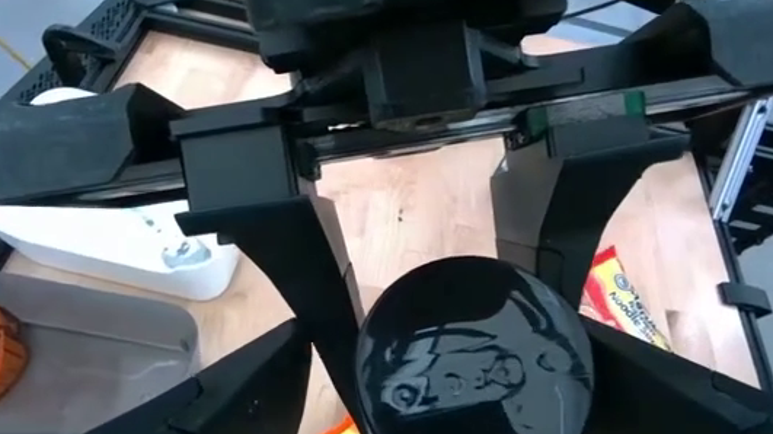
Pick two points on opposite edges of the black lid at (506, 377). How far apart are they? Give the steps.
Real span ≈ 4.4 cm
Opposite edges: (357, 377), (594, 377)
Span in the image = 594 − 357 = 237 px
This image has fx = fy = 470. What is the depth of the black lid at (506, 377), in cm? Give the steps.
Distance = focal length × real span ÷ span in the image = 470 × 4.4 ÷ 237 = 8.7 cm
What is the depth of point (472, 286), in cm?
9.7
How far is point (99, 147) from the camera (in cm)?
9.2
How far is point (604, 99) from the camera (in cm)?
10.5
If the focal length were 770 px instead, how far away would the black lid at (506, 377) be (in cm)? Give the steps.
Distance = focal length × real span ÷ span in the image = 770 × 4.4 ÷ 237 = 14.3 cm
